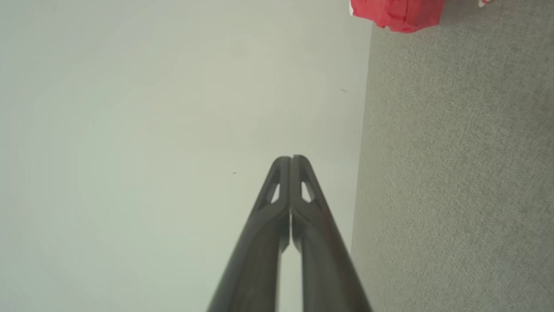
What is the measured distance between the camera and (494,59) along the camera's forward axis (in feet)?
0.532

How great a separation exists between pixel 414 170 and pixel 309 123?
1.144 feet

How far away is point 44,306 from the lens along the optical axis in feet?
2.505

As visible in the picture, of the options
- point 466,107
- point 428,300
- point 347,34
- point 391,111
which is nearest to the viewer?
point 466,107

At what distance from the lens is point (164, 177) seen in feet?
2.166

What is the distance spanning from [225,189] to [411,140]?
47.5 cm

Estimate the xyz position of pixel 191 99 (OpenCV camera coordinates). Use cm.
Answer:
(-16.6, -11.1, 59.2)

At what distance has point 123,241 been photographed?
723mm

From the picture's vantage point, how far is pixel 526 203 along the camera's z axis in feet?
0.473

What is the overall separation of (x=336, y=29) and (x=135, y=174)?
0.509 m

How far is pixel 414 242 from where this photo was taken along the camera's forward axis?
276 mm

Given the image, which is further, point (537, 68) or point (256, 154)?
point (256, 154)

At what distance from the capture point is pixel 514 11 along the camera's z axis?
0.146 meters

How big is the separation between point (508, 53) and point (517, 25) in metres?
0.015

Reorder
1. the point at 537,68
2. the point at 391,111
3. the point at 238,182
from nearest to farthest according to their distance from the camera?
the point at 537,68, the point at 391,111, the point at 238,182

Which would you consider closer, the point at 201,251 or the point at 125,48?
the point at 125,48

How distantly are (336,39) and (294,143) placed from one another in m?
0.223

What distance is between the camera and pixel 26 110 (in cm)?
57.8

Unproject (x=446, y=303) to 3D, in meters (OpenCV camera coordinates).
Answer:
(0.136, 0.120, 0.223)

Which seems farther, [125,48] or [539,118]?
[125,48]

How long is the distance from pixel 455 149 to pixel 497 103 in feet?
0.165

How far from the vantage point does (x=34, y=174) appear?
0.634m

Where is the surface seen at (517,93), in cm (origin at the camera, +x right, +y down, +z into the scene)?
(13.1, -3.4, 14.8)
